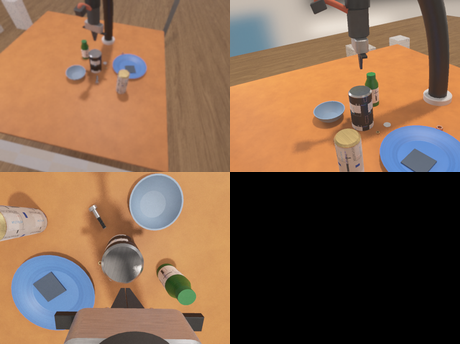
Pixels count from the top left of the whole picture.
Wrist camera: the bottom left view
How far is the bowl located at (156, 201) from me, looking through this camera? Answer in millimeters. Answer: The camera is separated from the bowl located at (156, 201) by 315mm.
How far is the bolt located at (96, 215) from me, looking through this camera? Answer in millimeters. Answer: The camera is separated from the bolt located at (96, 215) by 315mm.
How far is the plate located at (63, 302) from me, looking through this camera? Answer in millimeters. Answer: The camera is separated from the plate located at (63, 302) by 384mm.
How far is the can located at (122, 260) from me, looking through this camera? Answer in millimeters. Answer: The camera is separated from the can located at (122, 260) by 228mm.
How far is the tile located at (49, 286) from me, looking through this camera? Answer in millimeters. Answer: The camera is separated from the tile located at (49, 286) by 369mm.
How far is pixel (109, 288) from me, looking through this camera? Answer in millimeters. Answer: The camera is separated from pixel (109, 288) by 375mm.
